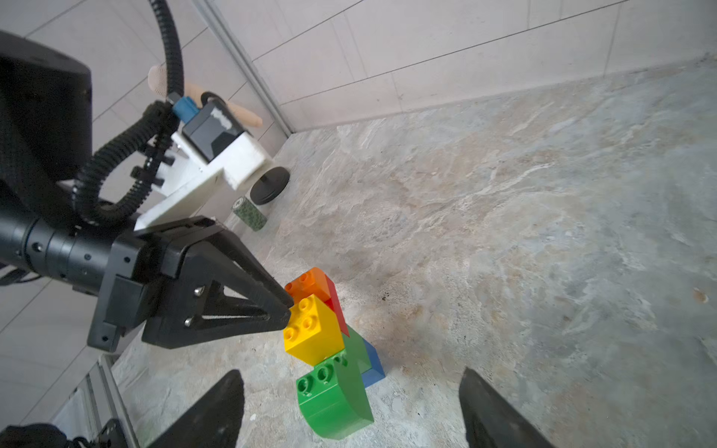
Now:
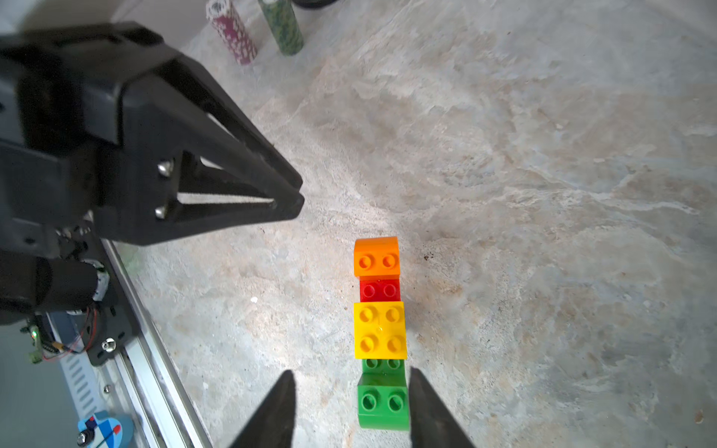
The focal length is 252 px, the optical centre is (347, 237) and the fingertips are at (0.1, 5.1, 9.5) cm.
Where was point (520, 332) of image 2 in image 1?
[487, 313]
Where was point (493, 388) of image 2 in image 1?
[494, 381]
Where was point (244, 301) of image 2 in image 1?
[244, 423]
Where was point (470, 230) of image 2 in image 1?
[407, 260]
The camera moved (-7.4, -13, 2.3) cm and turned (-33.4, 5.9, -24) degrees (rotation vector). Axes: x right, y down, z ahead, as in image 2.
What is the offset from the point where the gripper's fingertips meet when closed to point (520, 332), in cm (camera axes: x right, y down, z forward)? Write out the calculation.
Same point in image 1: (487, 313)
Lens distortion: small
With the camera's turn undone = (487, 313) rotated by (33.4, -5.9, 24) degrees = (439, 207)
Disparity in y = 207 - 332 = -125 px
Pixels from centre = 207 - 237 = -30 px
Depth = (focal length · move down - pixels from centre · move ahead) / disparity = (252 · (-13) - (-30) · 2.3) / (-125) = (-3276 - (-69)) / (-125) = -3207 / (-125) = 25.7 cm
Right of the camera ≈ 17.8 cm
Down from the camera ≈ 9.0 cm
Offset = (right, down, depth) - fingertips = (17.8, 9.0, 25.7) - (0.1, 5.1, 9.5) = (17.7, 3.9, 16.2) cm
If I closed now, would that point be between the fingertips? no
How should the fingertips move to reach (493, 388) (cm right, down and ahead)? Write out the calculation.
Same point in image 1: (494, 381)
Lens distortion: small
With the camera's turn undone = (494, 381) rotated by (33.4, -5.9, 24) degrees = (411, 254)
Disparity in y = 254 - 388 = -134 px
Pixels from centre = 254 - 237 = 17 px
Depth = (focal length · move down - pixels from centre · move ahead) / disparity = (252 · (-13) - 17 · 2.3) / (-134) = (-3276 - 39.1) / (-134) = -3315.1 / (-134) = 24.7 cm
Right of the camera ≈ 14.4 cm
Down from the camera ≈ 13.7 cm
Offset = (right, down, depth) - fingertips = (14.4, 13.7, 24.7) - (0.1, 5.1, 9.5) = (14.3, 8.6, 15.2) cm
If I closed now, would that point be between the fingertips? no
